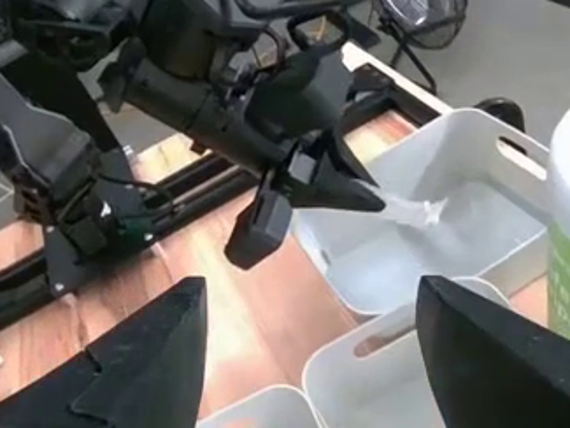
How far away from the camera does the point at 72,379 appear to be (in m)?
0.07

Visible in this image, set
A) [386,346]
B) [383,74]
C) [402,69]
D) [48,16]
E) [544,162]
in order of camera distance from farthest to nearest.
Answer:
[402,69] → [383,74] → [544,162] → [386,346] → [48,16]

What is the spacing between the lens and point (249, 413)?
0.37 m

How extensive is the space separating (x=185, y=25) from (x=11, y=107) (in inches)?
10.73

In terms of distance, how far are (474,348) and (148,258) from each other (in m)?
0.56

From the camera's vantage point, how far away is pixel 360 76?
0.68 meters

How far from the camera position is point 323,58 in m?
0.34

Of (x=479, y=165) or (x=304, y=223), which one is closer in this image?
(x=304, y=223)

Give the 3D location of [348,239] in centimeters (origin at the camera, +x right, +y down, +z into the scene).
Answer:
(5.7, 2.3, 51.7)

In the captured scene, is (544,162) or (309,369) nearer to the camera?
(309,369)

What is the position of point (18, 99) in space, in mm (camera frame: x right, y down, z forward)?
(-240, -103, 499)

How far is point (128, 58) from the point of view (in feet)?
1.10

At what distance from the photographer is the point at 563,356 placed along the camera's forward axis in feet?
0.24

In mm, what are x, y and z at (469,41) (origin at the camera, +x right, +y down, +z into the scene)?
(710, -668, 2195)

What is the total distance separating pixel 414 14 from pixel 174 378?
2.16m

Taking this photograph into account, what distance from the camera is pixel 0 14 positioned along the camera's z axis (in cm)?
34.6

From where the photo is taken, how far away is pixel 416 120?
24.35 inches

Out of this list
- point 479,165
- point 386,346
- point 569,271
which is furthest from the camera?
point 479,165

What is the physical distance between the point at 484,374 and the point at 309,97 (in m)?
0.27

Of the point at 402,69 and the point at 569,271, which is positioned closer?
the point at 569,271

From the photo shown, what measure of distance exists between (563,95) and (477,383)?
1982 millimetres

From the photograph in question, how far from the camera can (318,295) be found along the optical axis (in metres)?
0.51

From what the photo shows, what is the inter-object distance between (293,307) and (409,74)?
1.77 meters
